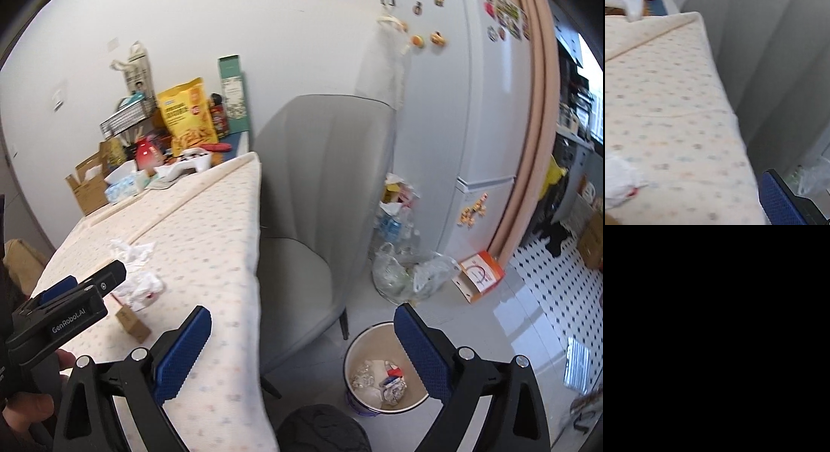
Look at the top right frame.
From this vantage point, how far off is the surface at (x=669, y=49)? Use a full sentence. In this image, the depth of the surface at (x=669, y=49) is roughly 45.3 cm.
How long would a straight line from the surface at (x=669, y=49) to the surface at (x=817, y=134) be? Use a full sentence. As the crow flies, the surface at (x=669, y=49) to the surface at (x=817, y=134) is 33.3 cm.
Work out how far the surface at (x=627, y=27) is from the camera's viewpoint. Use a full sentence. The surface at (x=627, y=27) appears at a camera distance of 41.9 cm.
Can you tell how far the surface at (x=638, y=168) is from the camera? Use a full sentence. The surface at (x=638, y=168) sits 25.3 cm from the camera.
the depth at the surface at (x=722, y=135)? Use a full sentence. Measured from the camera, the surface at (x=722, y=135) is 32.3 cm away.
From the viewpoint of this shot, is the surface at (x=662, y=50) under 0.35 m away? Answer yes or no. No
